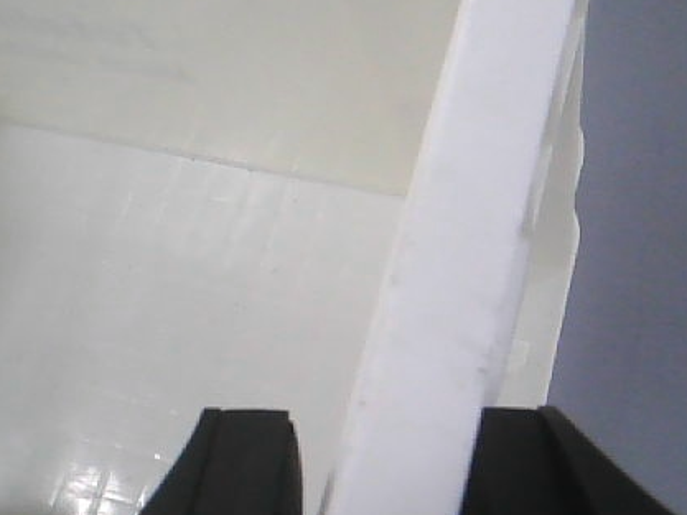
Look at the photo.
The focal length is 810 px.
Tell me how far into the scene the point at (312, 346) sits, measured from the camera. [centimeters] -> 35.2 centimeters
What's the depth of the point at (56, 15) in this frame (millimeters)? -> 308 millimeters
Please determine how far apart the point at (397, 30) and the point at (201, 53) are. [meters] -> 0.068 meters
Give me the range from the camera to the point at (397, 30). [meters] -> 0.243 meters
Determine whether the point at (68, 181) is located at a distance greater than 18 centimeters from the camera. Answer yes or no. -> Yes
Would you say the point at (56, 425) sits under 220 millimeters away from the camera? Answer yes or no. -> No
